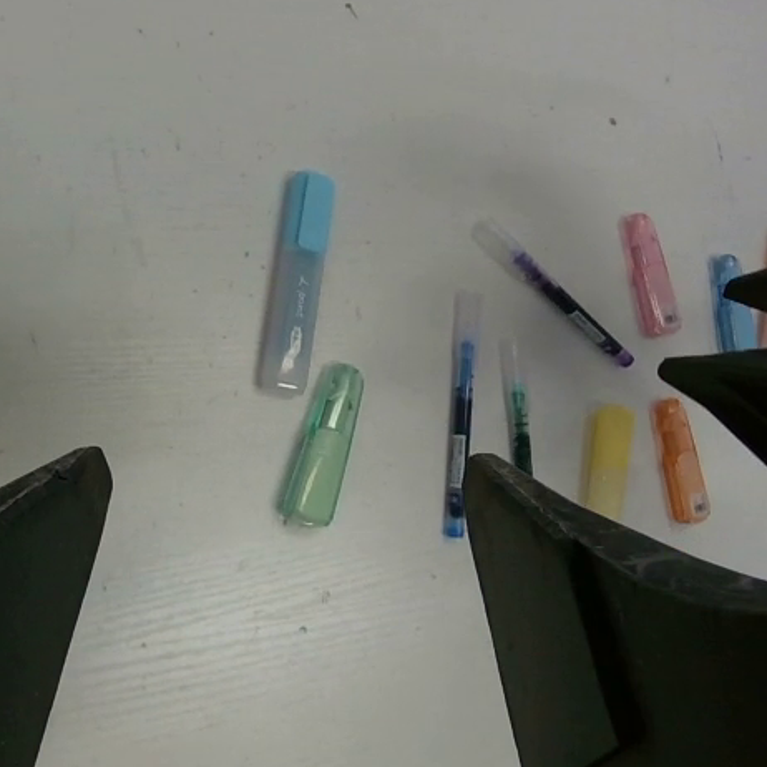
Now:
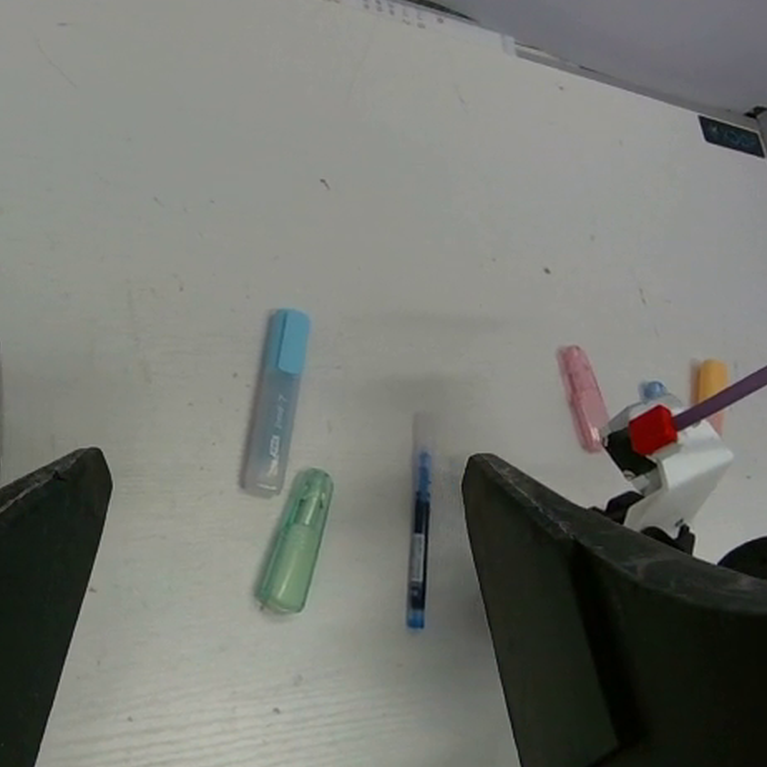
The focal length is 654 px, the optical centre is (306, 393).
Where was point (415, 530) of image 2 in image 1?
[456, 430]
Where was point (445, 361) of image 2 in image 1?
[492, 232]
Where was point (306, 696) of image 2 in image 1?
[334, 612]
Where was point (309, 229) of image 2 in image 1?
[332, 69]
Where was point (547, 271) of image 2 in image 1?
[612, 121]
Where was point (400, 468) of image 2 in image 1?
[439, 360]
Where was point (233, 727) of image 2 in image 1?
[256, 648]
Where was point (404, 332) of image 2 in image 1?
[445, 199]
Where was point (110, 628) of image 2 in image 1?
[115, 550]
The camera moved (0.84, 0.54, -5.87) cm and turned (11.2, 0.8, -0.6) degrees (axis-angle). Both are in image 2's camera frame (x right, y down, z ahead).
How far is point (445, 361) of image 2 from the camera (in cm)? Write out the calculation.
In image 1: (492, 232)
Lens distortion: small
Corrected for the turn = (492, 232) rotated by (-11.2, -0.8, 0.6) degrees = (478, 365)
Shift in x = 478 - 445 = 33 px
Pixels from centre = 478 - 306 = 172 px
Depth = (focal length * move right - pixels from centre * move ahead) / shift = (654 * 0.84 - 172 * (-5.87)) / 33 = (549.36 - (-1009.64)) / 33 = 1559 / 33 = 47.2 cm
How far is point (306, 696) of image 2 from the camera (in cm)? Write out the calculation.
In image 1: (334, 612)
Lens distortion: small
Corrected for the turn = (334, 612) rotated by (-11.2, -0.8, 0.6) degrees = (324, 766)
Shift in y = 766 - 696 = 70 px
Pixels from centre = 766 - 393 = 373 px
Depth = (focal length * move down - pixels from centre * move ahead) / shift = (654 * 0.54 - 373 * (-5.87)) / 70 = (353.16 - (-2189.51)) / 70 = 2542.67 / 70 = 36.3 cm
